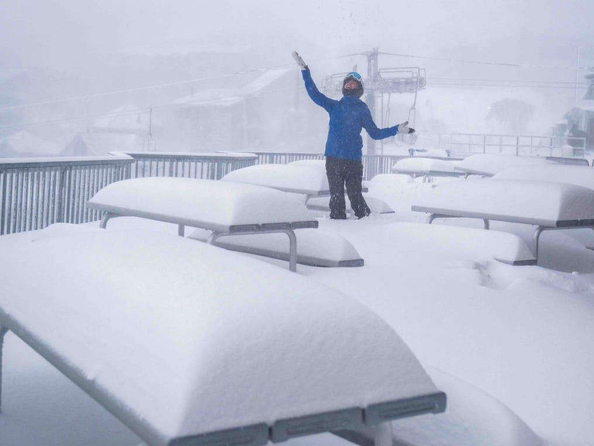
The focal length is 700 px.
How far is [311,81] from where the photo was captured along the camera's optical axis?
7307mm

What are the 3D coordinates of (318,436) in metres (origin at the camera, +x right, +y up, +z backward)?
(0.07, -0.65, -2.14)

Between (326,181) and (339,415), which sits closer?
(339,415)

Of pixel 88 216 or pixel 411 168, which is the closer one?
pixel 88 216

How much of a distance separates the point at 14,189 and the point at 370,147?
26.6 meters

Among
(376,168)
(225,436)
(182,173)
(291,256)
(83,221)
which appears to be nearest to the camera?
(225,436)

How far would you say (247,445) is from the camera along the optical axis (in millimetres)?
1403

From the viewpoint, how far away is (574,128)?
2695cm

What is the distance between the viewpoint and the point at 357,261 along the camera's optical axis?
514 cm

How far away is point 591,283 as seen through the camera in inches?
211

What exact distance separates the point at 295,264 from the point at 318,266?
498 millimetres

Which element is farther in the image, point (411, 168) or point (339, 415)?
point (411, 168)

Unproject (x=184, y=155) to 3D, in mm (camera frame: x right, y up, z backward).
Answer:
(-1643, 989, -10230)

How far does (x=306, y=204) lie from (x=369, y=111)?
1324 mm

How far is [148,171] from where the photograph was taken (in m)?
9.96

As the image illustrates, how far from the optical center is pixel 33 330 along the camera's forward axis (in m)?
1.95

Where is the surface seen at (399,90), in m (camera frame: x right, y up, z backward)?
(4.22, 5.46, -28.56)

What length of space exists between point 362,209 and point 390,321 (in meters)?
4.45

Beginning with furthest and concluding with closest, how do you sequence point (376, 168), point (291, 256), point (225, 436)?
1. point (376, 168)
2. point (291, 256)
3. point (225, 436)

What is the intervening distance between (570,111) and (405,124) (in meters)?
24.3

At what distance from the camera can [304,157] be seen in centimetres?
1562

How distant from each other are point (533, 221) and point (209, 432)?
16.4ft

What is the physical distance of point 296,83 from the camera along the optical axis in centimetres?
5164
